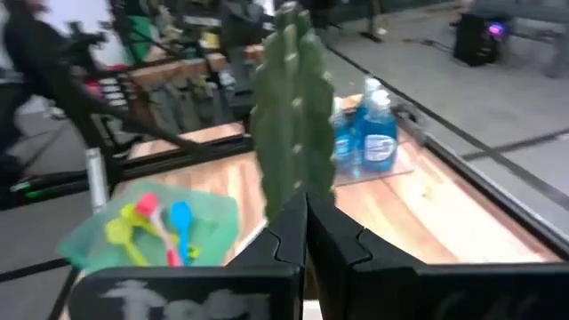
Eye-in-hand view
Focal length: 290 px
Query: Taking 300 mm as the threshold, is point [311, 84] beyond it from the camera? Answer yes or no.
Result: No.
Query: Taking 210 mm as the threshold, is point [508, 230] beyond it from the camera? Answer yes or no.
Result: Yes.
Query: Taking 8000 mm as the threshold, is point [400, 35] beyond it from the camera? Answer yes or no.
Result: No.
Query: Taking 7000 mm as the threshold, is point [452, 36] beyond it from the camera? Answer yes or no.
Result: No.
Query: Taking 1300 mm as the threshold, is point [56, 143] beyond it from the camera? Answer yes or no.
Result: Yes.
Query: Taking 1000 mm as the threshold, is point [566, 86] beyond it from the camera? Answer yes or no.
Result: Yes.
